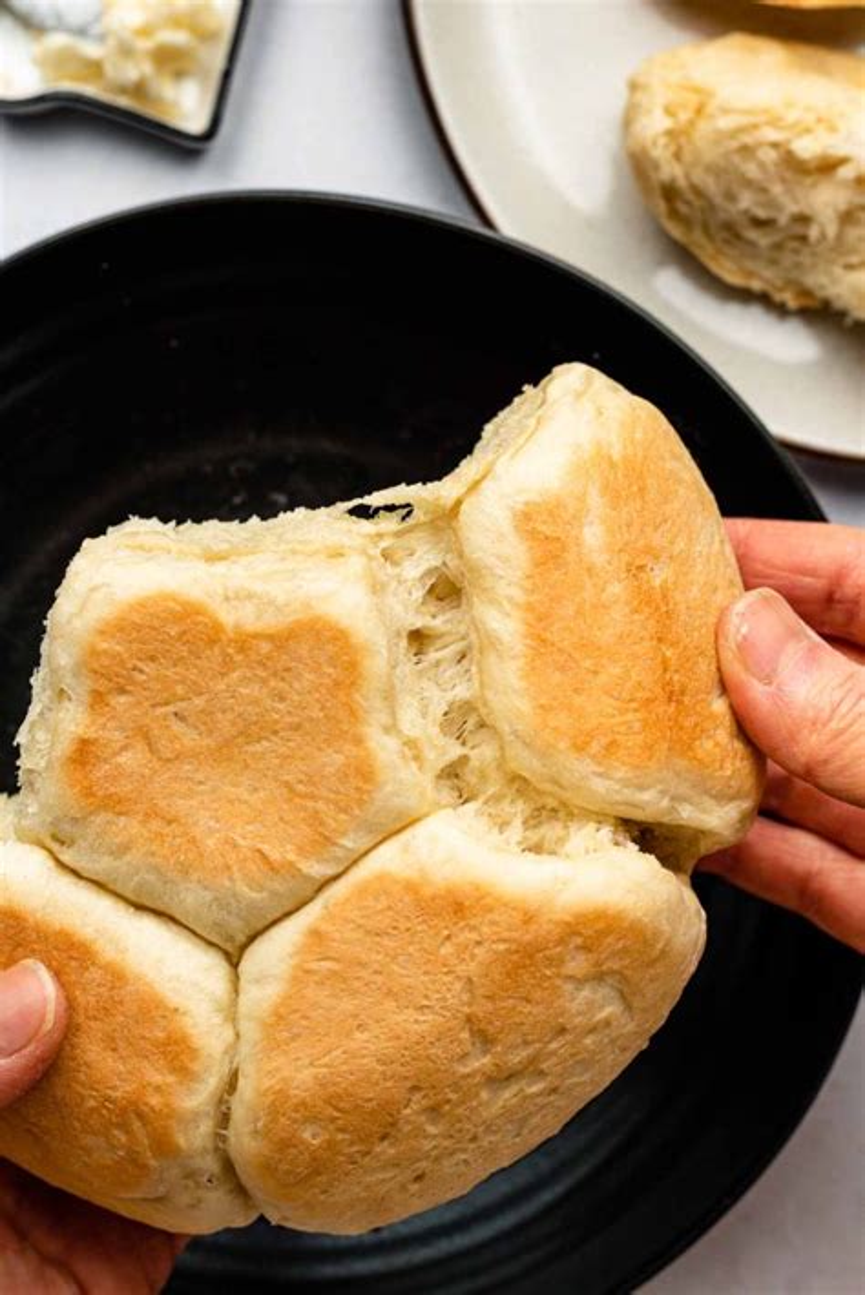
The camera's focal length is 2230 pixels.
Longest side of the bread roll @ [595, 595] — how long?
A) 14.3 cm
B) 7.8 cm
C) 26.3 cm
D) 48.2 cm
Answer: B) 7.8 cm
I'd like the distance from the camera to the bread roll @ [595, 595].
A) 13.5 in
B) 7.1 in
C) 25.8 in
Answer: A) 13.5 in
